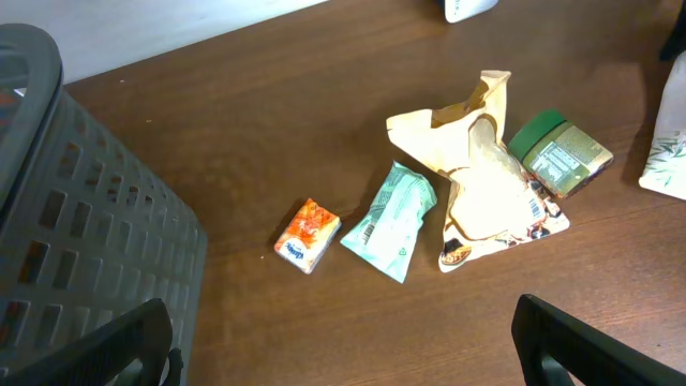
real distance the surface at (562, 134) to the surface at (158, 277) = 43.4 cm
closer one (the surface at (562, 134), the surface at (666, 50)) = The surface at (562, 134)
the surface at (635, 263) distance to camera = 36.2 cm
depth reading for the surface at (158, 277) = 33.6 cm
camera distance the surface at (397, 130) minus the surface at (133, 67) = -27.7 cm
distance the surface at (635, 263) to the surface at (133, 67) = 80.6 cm
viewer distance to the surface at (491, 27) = 52.2 cm
